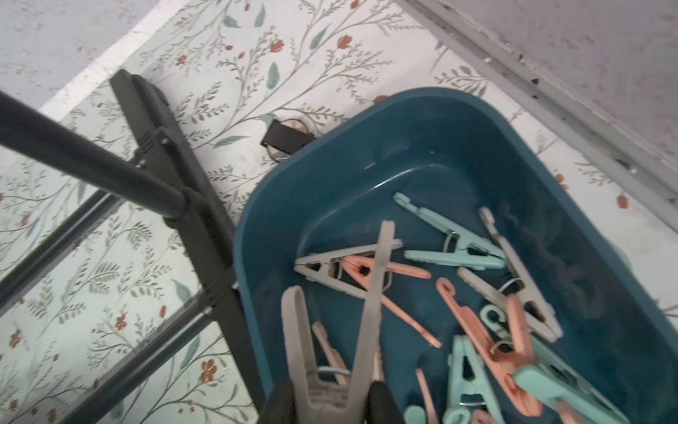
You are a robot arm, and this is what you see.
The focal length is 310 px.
**Question:** does pixel x=289, y=386 sit closer to the lens than pixel x=158, y=95 does
**Answer:** Yes.

**Question:** what depth is pixel x=271, y=332 at
[centimetres]
**Answer:** Approximately 16.9 centimetres.

**Question:** How far off is pixel x=613, y=224 from whoever took this picture, in centimetres?
**Answer:** Approximately 18.7 centimetres.

**Question:** distance from camera to pixel x=179, y=412, in centimetres?
**Answer:** Approximately 22.7 centimetres.

